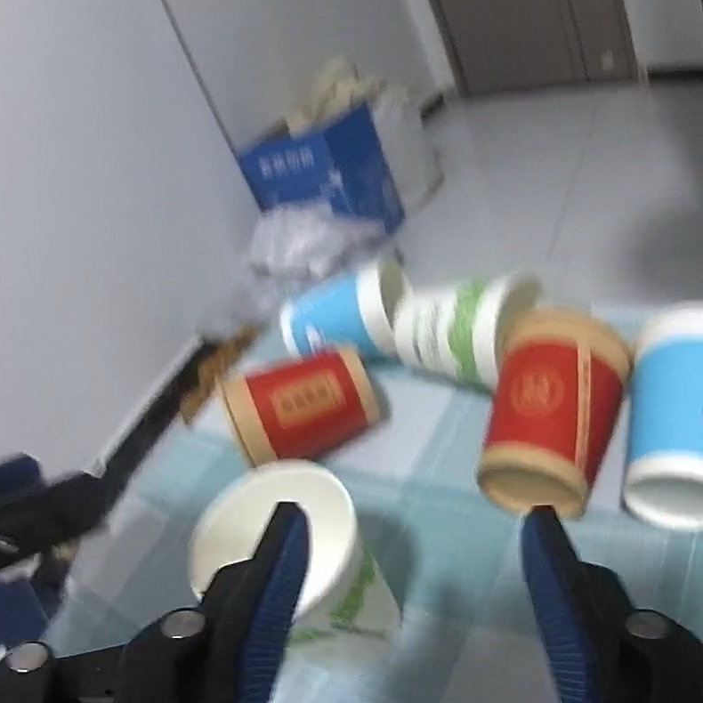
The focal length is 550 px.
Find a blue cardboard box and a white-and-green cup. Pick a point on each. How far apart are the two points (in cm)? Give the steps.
Blue cardboard box: pixel (337, 164), depth ~ 129.2 cm
White-and-green cup: pixel (450, 332), depth ~ 31.9 cm
Gap across the image ~ 54.3 cm
Depth gap = 129.2 - 31.9 = 97.3 cm
Total distance = sqrt(gap across the image**2 + depth gap**2) = sqrt(54.3**2 + 97.3**2) = 111.4 cm
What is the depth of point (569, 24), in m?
2.028
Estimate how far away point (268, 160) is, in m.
1.328
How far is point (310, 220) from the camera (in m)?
1.317
